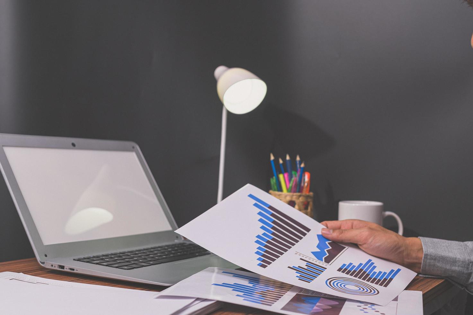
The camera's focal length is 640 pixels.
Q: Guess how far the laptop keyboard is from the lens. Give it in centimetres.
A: About 90.9 cm
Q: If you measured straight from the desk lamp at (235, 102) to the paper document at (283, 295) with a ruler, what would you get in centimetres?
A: About 48.7 cm
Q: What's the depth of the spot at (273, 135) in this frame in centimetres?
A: About 125.0 cm
